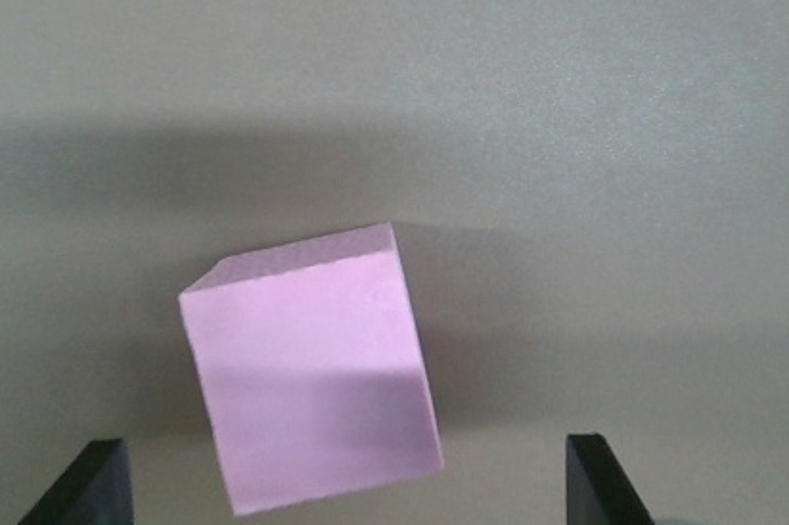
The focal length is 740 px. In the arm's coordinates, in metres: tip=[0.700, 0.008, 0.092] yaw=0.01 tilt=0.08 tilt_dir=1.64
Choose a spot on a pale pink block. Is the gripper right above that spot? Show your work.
Pale pink block: at (299, 328)
Spot straight below the gripper: (358, 394)
Gap right in the image ~ -0.016 m
Gap up in the image ~ 0.017 m
Image right, in the arm's axes = (cos(yaw), sin(yaw)) = (cos(0.01), sin(0.01)) = (1.000, 0.010)
Image up, in the arm's axes = (-sin(yaw), cos(yaw)) = (-0.010, 1.000)
Move = gap right * image right + gap up * image up = -0.016 * (1.000, 0.010) + 0.017 * (-0.010, 1.000) = (-0.016, 0.017) m
Target = tip + move = (0.700, 0.008) + (-0.016, 0.017) = (0.684, 0.025) m
Distance to move = sqrt((-0.016)**2 + 0.017**2) = 0.023 m
Lined up (within 0.02 m)? 0.023 >= 0.02, so no
